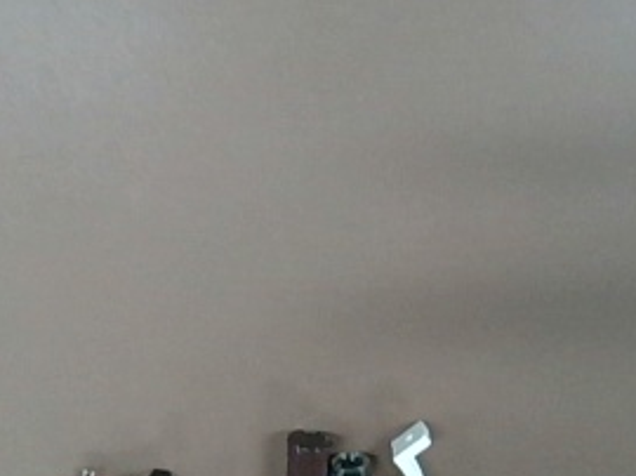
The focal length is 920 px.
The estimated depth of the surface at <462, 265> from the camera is 571 millimeters.
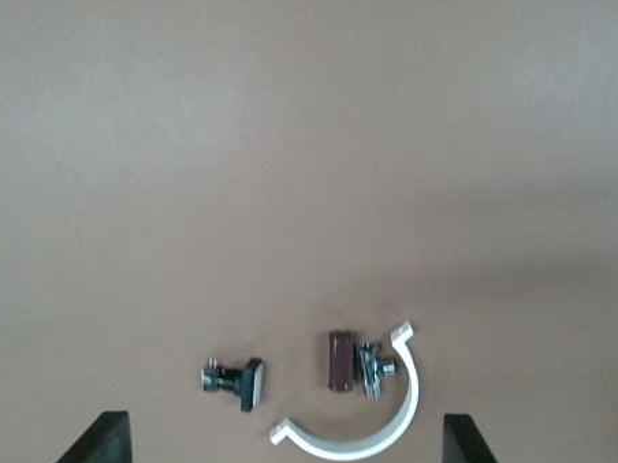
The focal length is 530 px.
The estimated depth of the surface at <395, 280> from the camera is 568 millimeters.
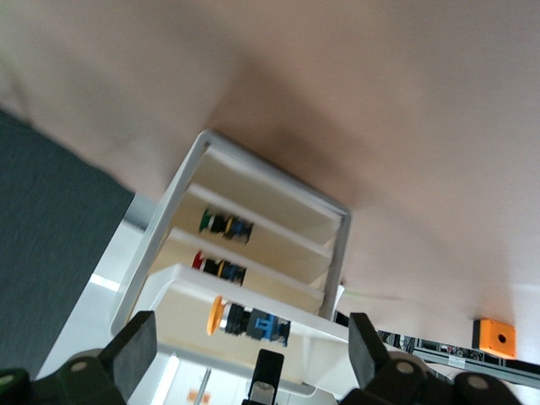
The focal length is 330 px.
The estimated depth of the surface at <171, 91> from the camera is 421 millimeters.
